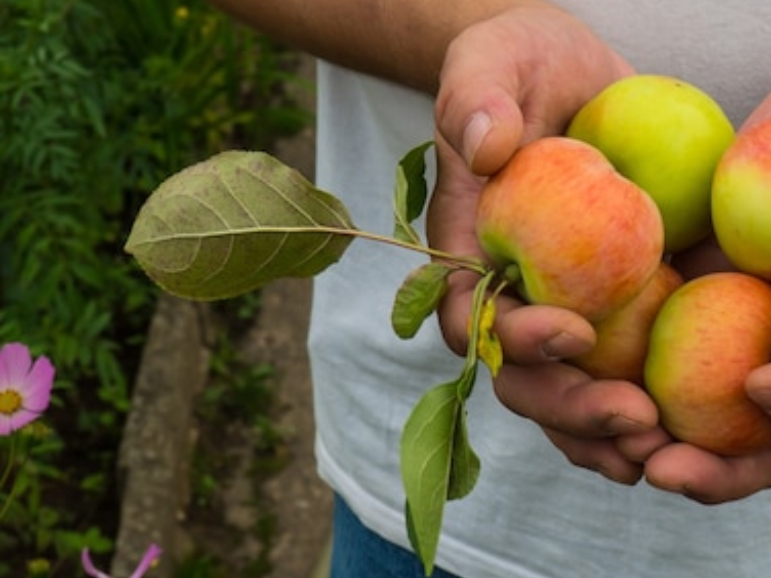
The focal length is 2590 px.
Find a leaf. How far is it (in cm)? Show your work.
Pixel: (236, 228)
Opposite edges: (126, 242), (347, 216)
Span in pixels = √((347 - 126)² + (242 - 216)²) = 223 px
Actual span ≈ 7.8 cm
Depth = focal length · actual span / span in pixels = 2590 · 7.8 / 223 = 90.6 cm
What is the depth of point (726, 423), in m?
0.914
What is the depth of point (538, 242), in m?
0.918
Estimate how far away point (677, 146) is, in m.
0.960
